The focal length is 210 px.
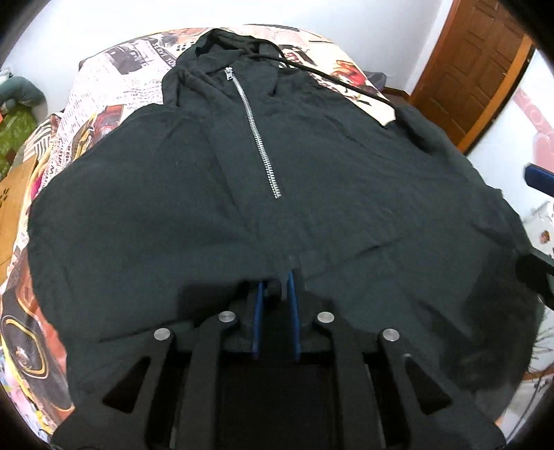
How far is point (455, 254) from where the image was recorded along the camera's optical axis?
0.148m

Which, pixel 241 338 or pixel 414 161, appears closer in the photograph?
pixel 241 338

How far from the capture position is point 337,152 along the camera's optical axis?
19.9 centimetres

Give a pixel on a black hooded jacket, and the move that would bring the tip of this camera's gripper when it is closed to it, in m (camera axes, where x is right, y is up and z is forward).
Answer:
[311, 166], offset (0.030, 0.085, 0.053)

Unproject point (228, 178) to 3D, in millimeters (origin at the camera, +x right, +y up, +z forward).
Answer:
(-40, 36, 166)

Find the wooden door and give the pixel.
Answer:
(485,58)

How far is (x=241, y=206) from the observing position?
15.5 centimetres

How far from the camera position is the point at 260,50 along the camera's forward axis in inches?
10.18

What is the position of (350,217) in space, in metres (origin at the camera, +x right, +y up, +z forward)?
(0.057, 0.004, 0.161)

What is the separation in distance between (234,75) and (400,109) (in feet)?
0.823

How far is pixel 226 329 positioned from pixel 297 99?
0.248 metres

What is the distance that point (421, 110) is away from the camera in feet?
4.700

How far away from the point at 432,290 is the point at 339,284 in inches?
3.29

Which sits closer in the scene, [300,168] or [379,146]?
[300,168]

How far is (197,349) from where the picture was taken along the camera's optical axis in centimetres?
5.5

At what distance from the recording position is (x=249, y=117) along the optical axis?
20.0 cm

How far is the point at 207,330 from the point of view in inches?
2.55

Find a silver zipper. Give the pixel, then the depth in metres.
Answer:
(256,131), 0.193 metres

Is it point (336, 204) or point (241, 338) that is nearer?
point (241, 338)

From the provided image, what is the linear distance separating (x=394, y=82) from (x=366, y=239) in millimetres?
2094
